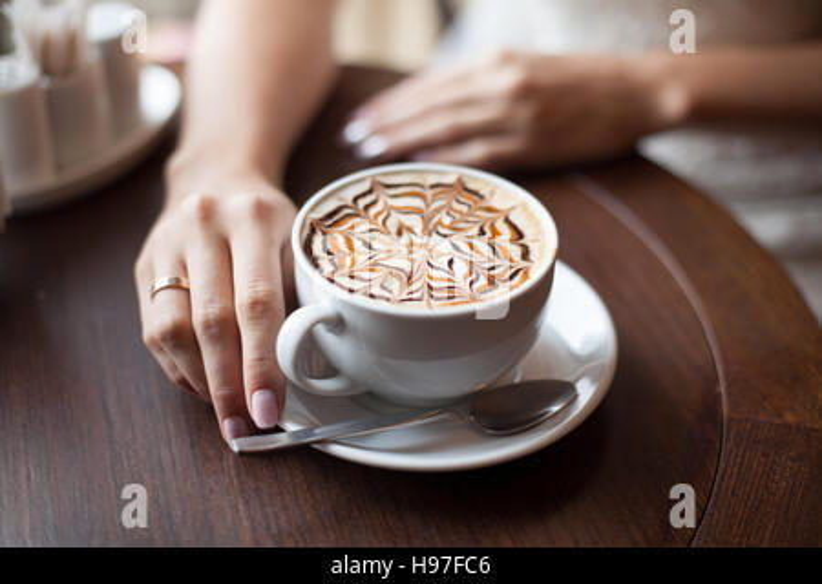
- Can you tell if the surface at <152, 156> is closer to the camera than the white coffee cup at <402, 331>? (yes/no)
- no
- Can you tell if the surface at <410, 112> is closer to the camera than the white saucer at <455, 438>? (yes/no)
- no
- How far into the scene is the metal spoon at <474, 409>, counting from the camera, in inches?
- 17.9 inches
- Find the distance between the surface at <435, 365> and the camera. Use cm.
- 43.9 centimetres
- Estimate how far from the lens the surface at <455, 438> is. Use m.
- 0.449 metres
